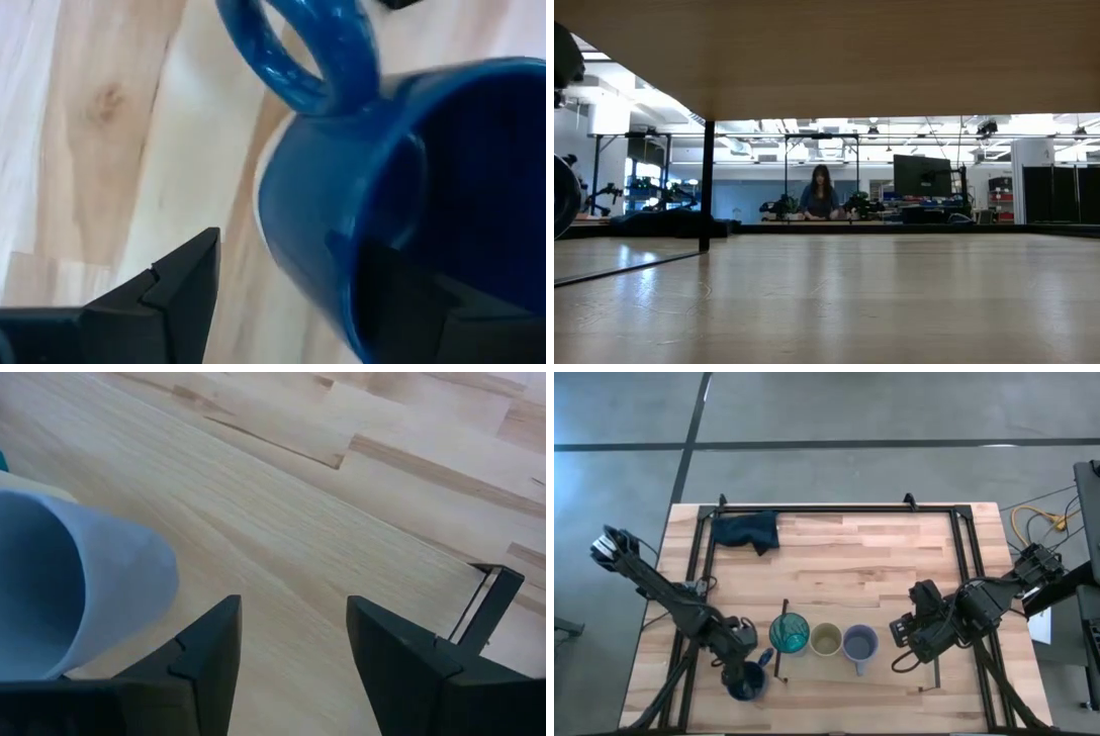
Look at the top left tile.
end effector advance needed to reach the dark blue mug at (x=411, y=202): 4.3 centimeters
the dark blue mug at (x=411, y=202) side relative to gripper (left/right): right
